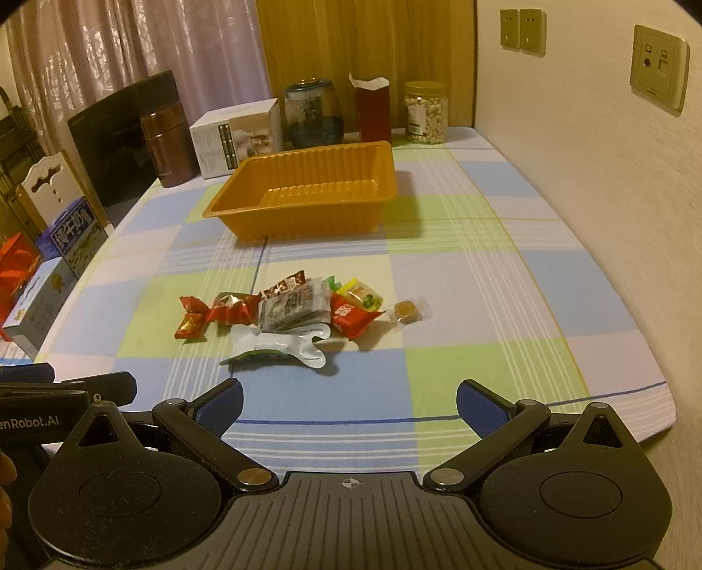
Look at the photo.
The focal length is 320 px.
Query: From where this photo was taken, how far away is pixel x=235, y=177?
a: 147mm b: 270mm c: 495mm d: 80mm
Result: c
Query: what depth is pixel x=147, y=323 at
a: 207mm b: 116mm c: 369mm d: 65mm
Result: c
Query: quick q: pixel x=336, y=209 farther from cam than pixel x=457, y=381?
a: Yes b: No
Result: a
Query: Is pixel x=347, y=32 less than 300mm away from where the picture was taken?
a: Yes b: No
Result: b
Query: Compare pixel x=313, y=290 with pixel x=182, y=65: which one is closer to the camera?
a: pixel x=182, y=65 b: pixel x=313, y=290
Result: b
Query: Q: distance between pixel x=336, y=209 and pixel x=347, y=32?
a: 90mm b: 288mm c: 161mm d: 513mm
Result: d
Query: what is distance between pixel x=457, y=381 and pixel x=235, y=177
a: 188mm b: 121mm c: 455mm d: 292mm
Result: c
